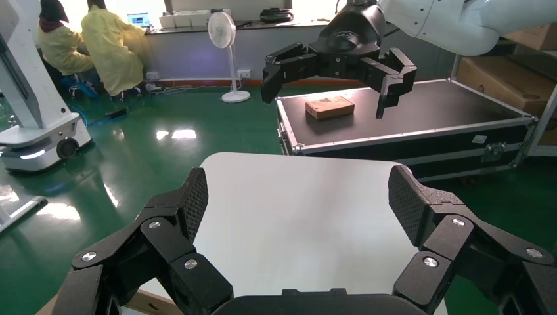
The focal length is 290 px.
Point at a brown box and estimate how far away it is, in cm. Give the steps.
Pixel: (324, 108)
Opposite edges: (308, 111), (354, 103)
Size in the image = sqrt((354 - 308)^2 + (111 - 103)^2) = 47 px
Real size: about 26.7 cm
Distance from the camera = focal length * real size / size in the image = 290 * 26.7 / 47 = 164.7 cm
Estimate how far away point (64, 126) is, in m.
2.22
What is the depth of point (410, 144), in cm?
141.2
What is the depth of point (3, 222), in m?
1.59
